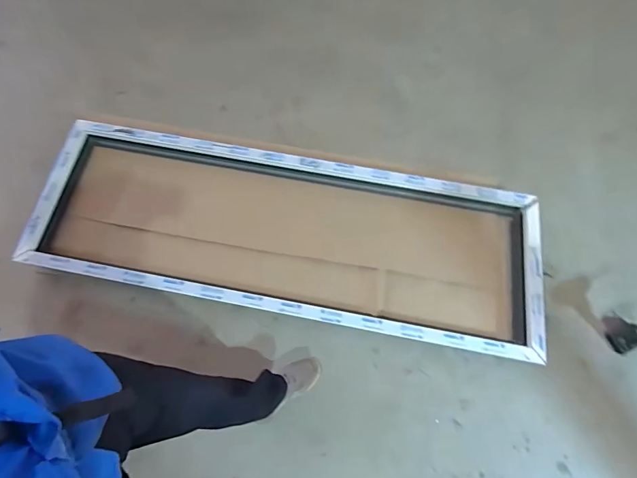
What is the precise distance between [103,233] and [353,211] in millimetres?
1017

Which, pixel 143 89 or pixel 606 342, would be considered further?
pixel 143 89

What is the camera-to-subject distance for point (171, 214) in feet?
4.945

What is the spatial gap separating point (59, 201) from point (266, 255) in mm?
896

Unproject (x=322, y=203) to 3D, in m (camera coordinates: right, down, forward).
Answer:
(0.011, -0.145, 1.612)

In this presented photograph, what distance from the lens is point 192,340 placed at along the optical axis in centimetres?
139.9

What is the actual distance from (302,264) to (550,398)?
3.294 ft

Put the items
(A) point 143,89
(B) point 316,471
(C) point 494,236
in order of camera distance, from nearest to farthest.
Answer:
(B) point 316,471
(C) point 494,236
(A) point 143,89

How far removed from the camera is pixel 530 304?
1.448 metres

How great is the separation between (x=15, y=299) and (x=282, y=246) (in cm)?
98.8

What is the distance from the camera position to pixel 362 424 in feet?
4.701

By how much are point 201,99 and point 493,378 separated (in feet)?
5.526

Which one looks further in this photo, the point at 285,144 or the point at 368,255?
the point at 285,144

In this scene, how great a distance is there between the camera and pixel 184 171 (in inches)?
62.42

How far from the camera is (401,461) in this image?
136.6 cm

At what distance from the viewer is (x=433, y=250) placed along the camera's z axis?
5.018 feet

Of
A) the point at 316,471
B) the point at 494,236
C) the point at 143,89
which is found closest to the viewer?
the point at 316,471

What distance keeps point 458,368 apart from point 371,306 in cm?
36.6

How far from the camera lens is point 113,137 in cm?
166.3

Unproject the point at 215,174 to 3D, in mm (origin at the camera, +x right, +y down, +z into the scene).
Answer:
(-434, -269, 1599)

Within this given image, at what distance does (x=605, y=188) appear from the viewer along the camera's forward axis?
5.062ft

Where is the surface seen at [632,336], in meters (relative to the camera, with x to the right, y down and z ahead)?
(1.105, 0.343, 1.457)
